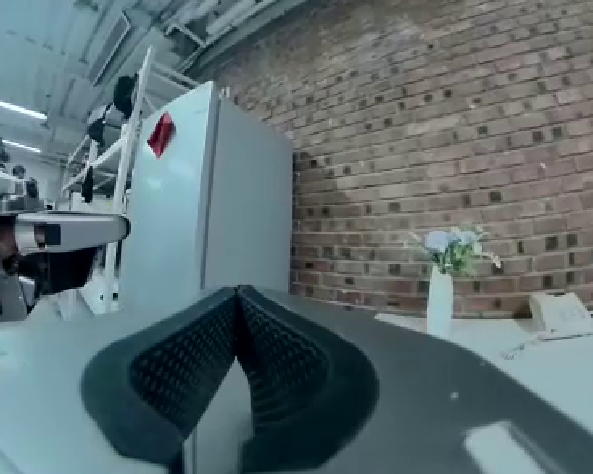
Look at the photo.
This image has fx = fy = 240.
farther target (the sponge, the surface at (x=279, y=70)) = can't see any sponge
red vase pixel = not in this picture
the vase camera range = 70.1 cm
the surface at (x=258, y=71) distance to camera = 130.2 cm
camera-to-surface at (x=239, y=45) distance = 141.2 cm
